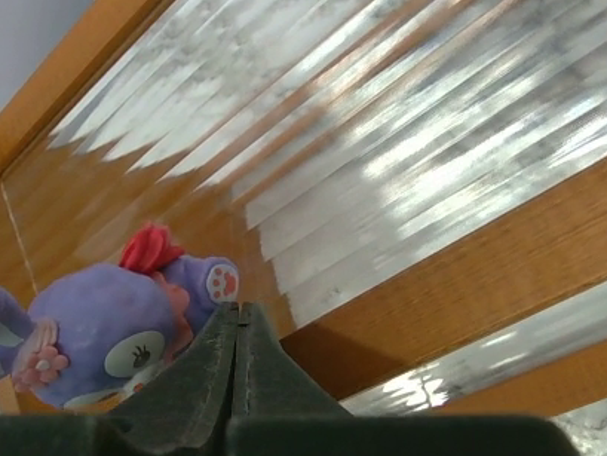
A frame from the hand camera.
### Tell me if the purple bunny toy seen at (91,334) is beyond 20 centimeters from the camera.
nope

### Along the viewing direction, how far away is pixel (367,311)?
It's roughly 13.3 centimeters from the lens.

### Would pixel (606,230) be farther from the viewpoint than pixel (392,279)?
nope

